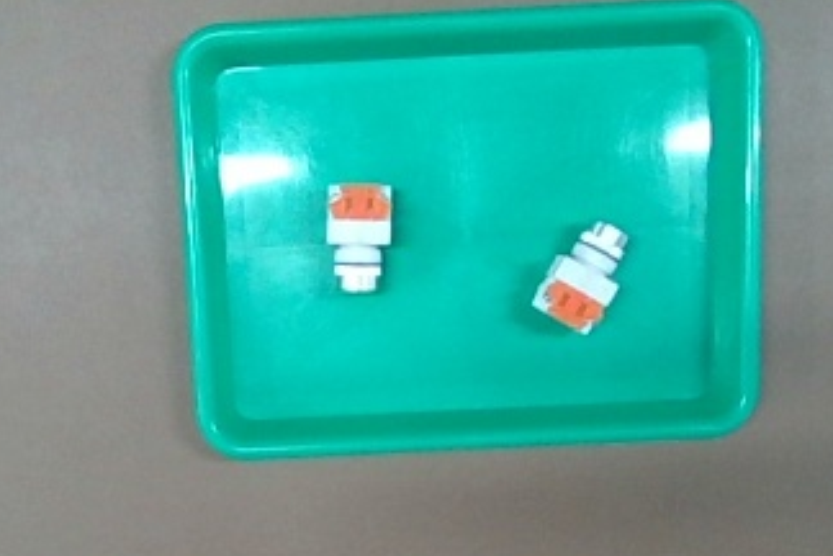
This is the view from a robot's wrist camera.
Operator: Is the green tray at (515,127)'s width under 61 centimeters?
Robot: yep
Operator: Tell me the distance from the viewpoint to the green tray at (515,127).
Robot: It's 59.6 centimeters away.
